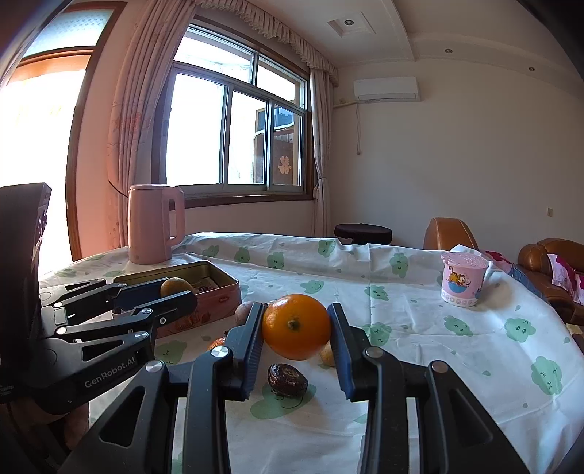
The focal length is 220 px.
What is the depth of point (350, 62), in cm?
207.5
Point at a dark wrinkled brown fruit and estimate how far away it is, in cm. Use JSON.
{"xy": [287, 380], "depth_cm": 17.3}
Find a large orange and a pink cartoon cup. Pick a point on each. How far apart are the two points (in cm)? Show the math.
Large orange: pixel (295, 323), depth ~ 9.3 cm
Pink cartoon cup: pixel (465, 270), depth ~ 31.1 cm
Offset across the image ~ 30.2 cm
Depth offset = 31.1 - 9.3 = 21.8 cm
Straight-line distance = sqrt(offset across the image**2 + depth offset**2) = sqrt(30.2**2 + 21.8**2) = 37.2 cm
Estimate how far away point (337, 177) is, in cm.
265.1
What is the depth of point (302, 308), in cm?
9.8
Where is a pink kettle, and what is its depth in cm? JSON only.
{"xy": [149, 219], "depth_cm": 50.6}
